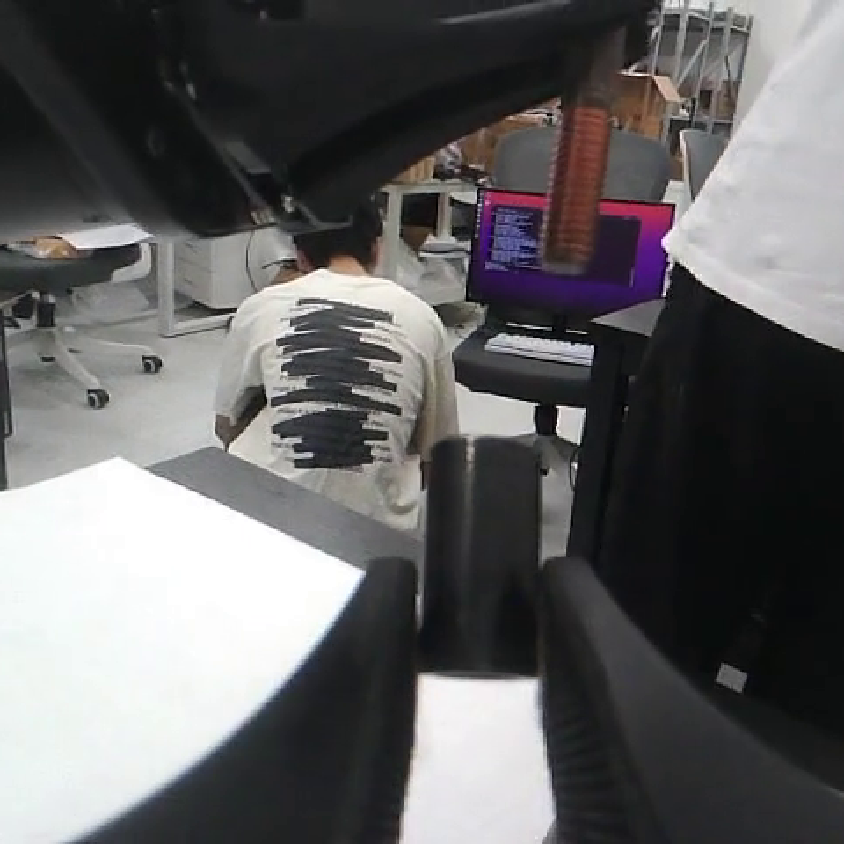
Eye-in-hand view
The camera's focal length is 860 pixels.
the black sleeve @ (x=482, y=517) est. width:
1.6 cm
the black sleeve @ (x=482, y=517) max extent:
3.2 cm
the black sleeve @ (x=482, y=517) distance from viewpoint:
11.7 cm
